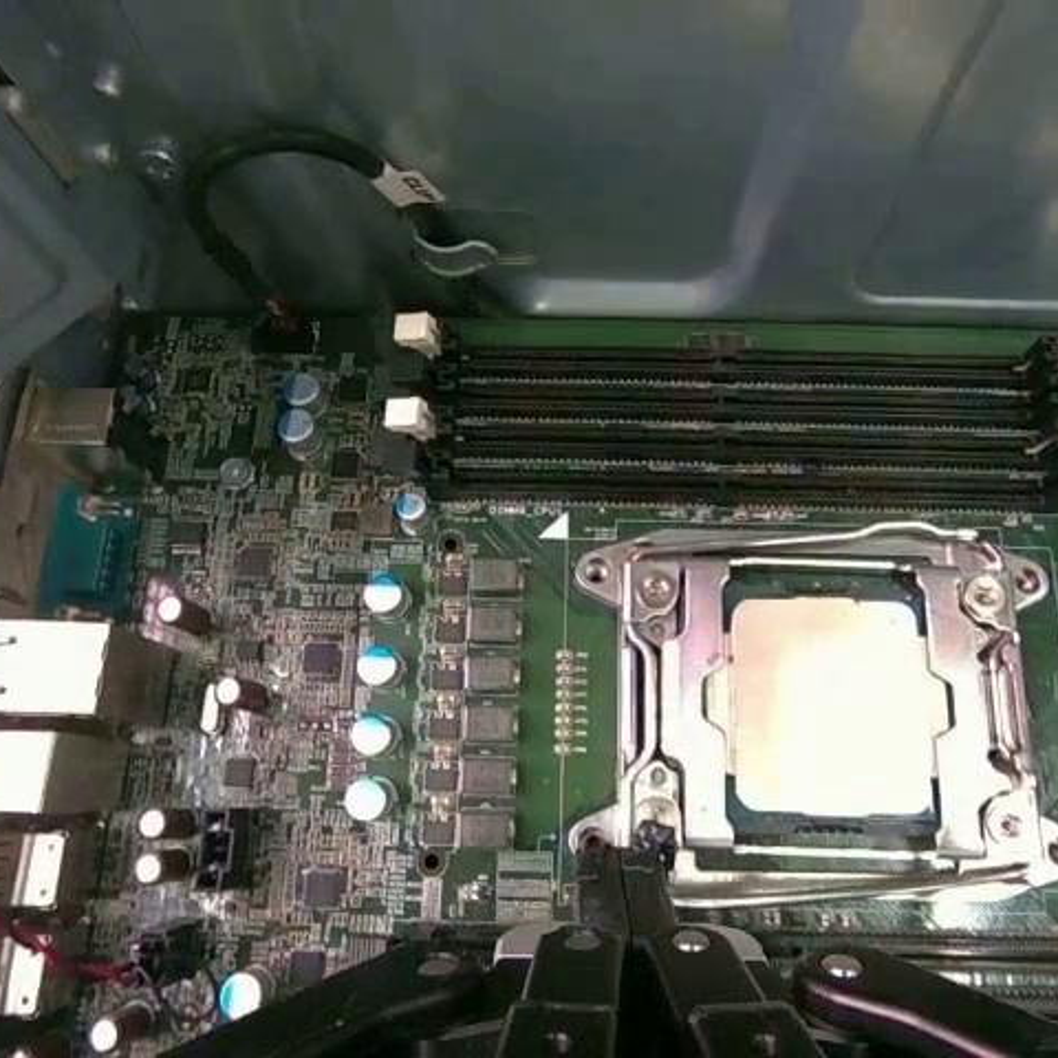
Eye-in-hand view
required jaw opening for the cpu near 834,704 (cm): 5
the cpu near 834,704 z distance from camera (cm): 18
